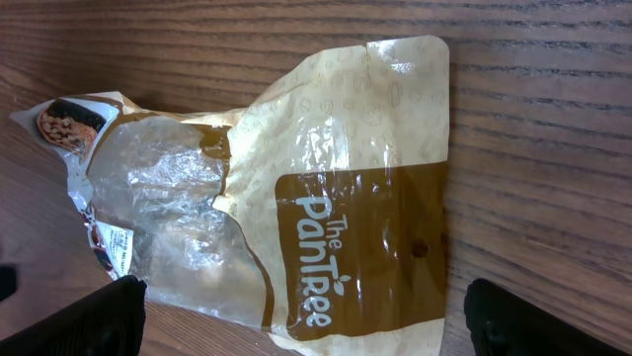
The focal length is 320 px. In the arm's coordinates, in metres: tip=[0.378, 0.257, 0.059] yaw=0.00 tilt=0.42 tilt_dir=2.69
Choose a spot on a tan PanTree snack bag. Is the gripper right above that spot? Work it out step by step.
Tan PanTree snack bag: pixel (264, 206)
Going straight down, the gripper lands at: (340, 252)
Error right in the image ~ -0.034 m
Error up in the image ~ 0.012 m
Image right, in the arm's axes = (cos(yaw), sin(yaw)) = (cos(0.00), sin(0.00)) = (1.000, 0.000)
Image up, in the arm's axes = (-sin(yaw), cos(yaw)) = (0.000, 1.000)
Move = error right * image right + error up * image up = -0.034 * (1.000, 0.000) + 0.012 * (0.000, 1.000) = (-0.034, 0.012) m
Goal = tip + move = (0.378, 0.257) + (-0.034, 0.012) = (0.344, 0.269) m
Distance to move = sqrt((-0.034)**2 + 0.012**2) = 0.036 m
Lined up (within 0.02 m)? 0.036 >= 0.02, so no
